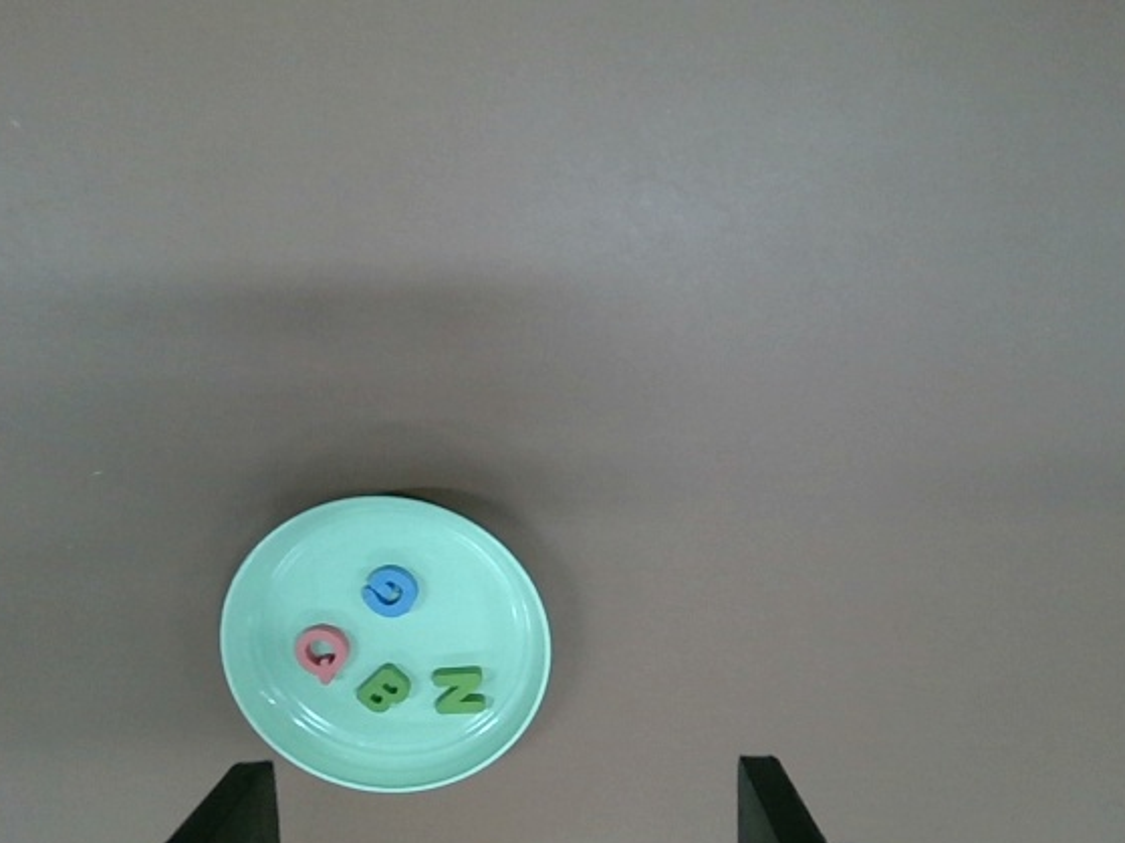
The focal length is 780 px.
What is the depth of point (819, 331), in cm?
44.9
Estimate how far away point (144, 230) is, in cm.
42.5
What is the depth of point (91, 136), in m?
0.412
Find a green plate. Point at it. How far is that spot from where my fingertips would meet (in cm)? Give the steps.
Where the fingertips would meet: at (507, 771), depth: about 16.4 cm
Green plate: at (440, 684), depth: about 49.5 cm
Ahead = object depth - fingertip depth = 49.5 - 16.4 = 33.1 cm
Right of the fingertips: about -6.4 cm
Down from the fingertips: about 6.6 cm
Distance = sqrt(ahead^2 + right^2 + down^2) = sqrt(33.1^2 + (-6.4)^2 + 6.6^2) = 34.4 cm
